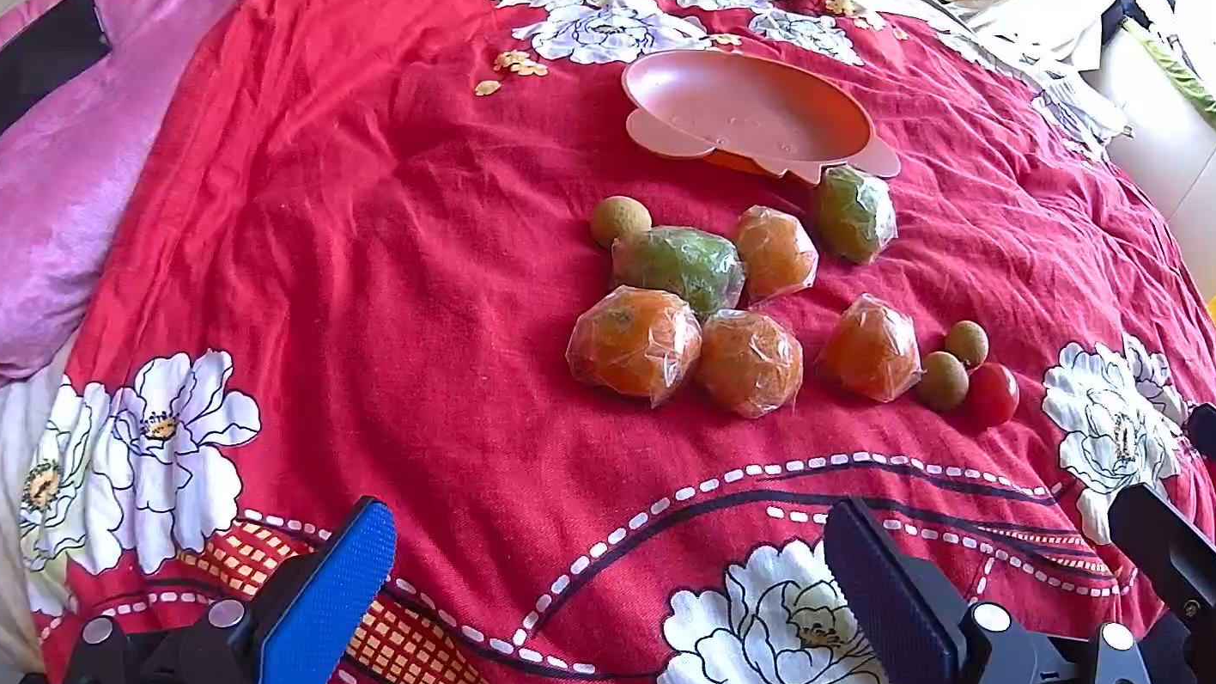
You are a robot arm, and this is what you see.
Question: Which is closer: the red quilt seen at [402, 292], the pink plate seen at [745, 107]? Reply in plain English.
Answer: In the comparison between the red quilt seen at [402, 292] and the pink plate seen at [745, 107], the closer to the camera is the red quilt.

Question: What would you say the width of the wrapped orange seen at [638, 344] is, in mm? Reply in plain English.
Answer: Edge to edge, the wrapped orange seen at [638, 344] spans 44 mm.

